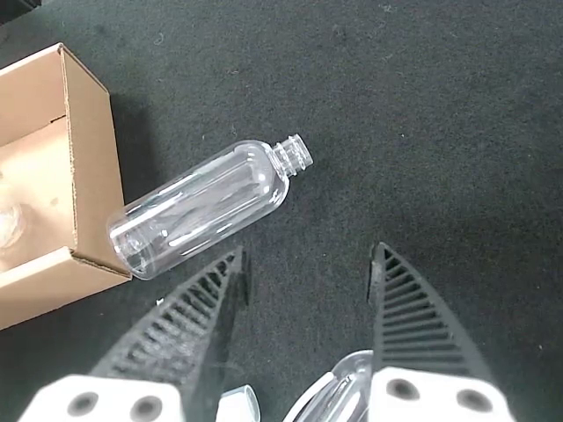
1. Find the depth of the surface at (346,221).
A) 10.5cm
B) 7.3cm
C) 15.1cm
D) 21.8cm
D)
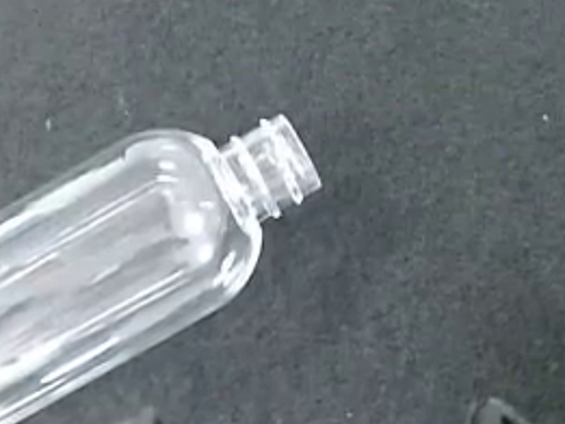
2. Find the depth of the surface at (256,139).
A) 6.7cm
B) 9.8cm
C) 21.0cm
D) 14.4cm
C)
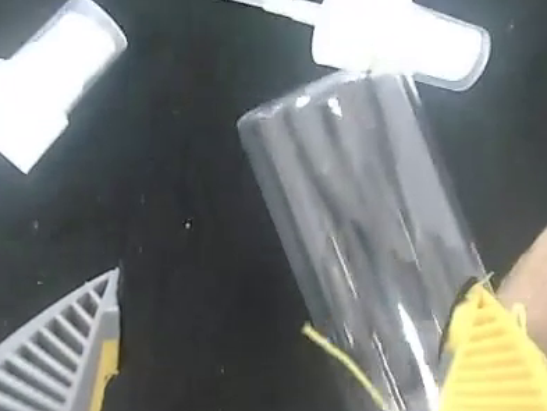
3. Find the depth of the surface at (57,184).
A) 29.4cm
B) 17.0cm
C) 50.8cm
B)
